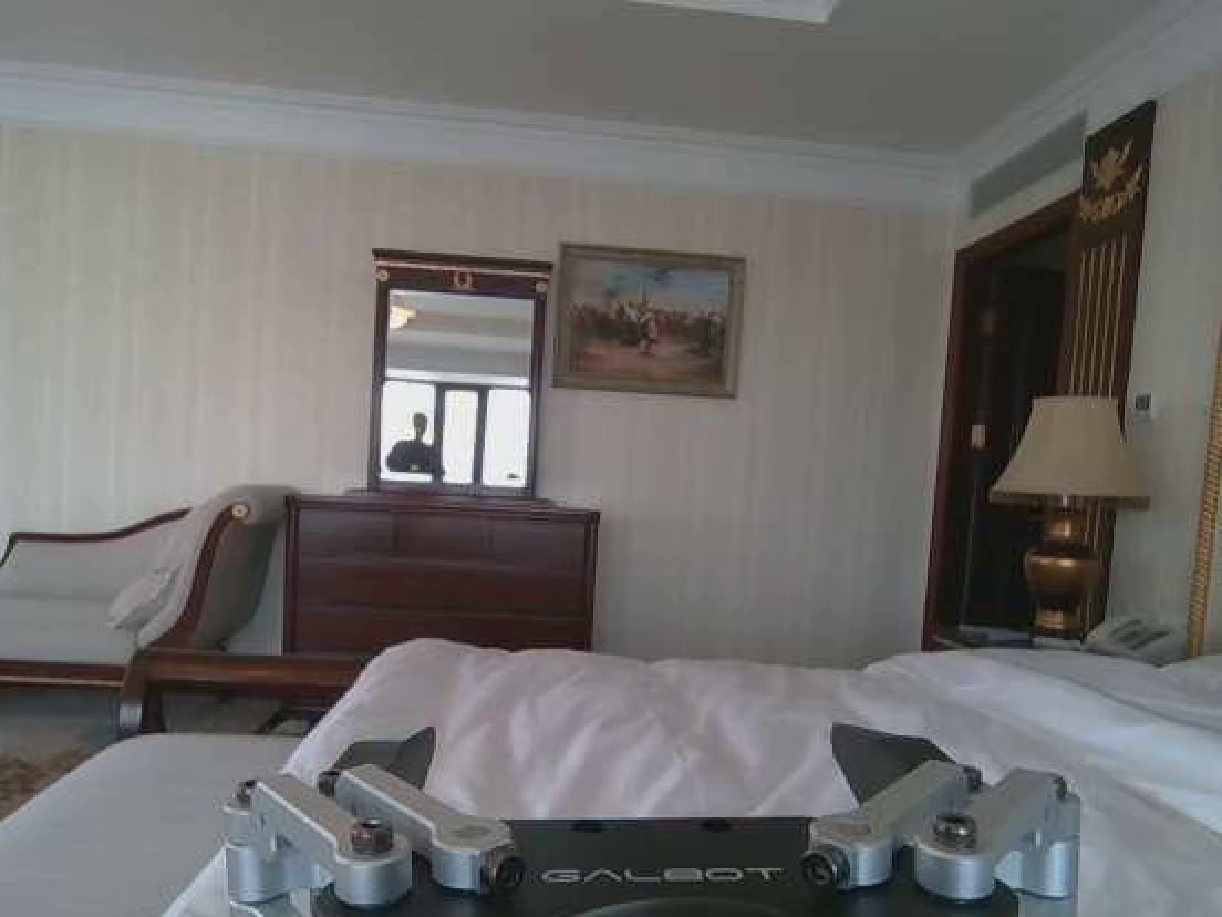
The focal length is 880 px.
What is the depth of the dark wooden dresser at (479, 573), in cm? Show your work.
True size: about 114.2 cm
Opposite edges: (286, 573), (594, 573)
Size in the image = 594 - 286 = 308 px
Distance from the camera = focal length * true size / size in the image = 880 * 114.2 / 308 = 326.3 cm
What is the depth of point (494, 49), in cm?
307.9
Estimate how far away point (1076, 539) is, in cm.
263.4
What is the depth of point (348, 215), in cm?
362.6
